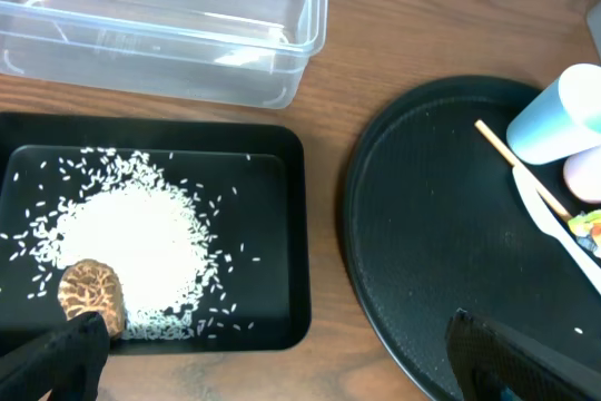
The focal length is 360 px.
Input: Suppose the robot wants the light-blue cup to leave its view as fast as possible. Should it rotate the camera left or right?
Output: Left.
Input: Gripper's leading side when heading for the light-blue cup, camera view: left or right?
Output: Right.
